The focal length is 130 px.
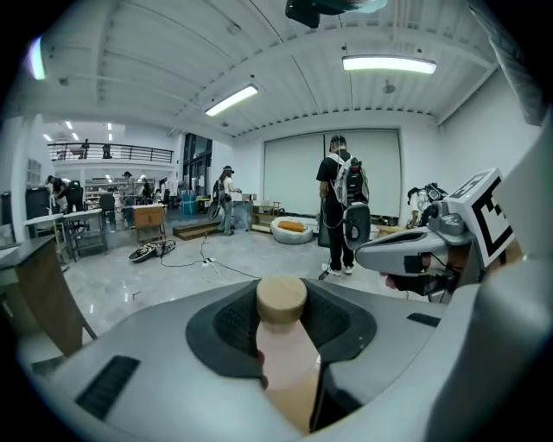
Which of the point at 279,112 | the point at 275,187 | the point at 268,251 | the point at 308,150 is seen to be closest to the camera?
the point at 268,251

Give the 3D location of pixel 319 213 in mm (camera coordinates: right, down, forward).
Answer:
(1117, -127, 3303)

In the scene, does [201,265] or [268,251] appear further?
[268,251]

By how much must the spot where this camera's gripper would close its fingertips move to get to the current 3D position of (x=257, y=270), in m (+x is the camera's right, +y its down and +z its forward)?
(-0.255, 0.638, 1.529)

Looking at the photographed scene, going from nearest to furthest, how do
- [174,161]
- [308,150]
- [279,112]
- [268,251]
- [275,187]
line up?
[268,251], [279,112], [308,150], [275,187], [174,161]

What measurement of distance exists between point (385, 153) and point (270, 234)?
11.292 feet

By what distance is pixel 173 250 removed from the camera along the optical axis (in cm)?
198.1

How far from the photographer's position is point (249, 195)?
3.94 meters

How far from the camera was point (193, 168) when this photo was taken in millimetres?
5414

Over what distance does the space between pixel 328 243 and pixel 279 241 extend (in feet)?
3.32

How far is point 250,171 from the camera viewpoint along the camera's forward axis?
3.95 meters

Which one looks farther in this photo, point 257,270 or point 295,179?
point 295,179

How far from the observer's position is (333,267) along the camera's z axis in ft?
5.12

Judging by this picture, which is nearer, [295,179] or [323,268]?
[323,268]

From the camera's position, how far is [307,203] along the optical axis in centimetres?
342.6

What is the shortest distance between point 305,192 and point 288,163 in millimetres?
988

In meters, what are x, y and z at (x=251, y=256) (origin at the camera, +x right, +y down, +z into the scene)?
(-0.403, 0.627, 2.050)

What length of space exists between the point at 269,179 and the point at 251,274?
3.00 m

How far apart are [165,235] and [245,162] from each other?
3122mm

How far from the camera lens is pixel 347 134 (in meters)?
2.63

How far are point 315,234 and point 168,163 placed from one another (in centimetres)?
774.9

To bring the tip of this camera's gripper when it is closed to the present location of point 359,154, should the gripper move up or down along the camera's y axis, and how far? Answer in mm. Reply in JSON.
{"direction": "up", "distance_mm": 1586}

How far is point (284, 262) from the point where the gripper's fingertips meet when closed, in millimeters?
1900

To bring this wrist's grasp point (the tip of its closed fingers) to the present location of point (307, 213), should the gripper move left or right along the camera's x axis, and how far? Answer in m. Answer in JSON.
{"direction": "right", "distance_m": 0.822}

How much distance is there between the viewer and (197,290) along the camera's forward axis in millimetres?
1136

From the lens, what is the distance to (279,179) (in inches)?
145.97

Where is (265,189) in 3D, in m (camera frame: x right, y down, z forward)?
(-0.339, -0.906, 3.973)
